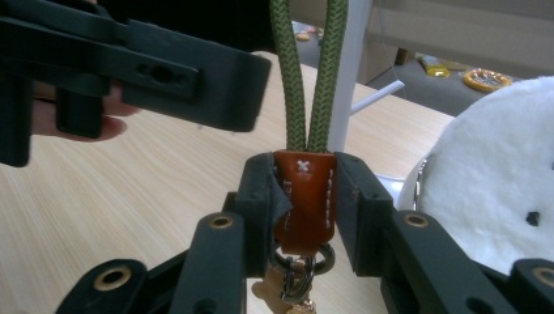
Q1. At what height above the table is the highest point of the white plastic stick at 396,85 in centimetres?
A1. 11.0 centimeters

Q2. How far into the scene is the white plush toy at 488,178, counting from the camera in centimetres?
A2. 15.7 centimeters

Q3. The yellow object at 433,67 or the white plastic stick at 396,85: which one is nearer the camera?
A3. the white plastic stick

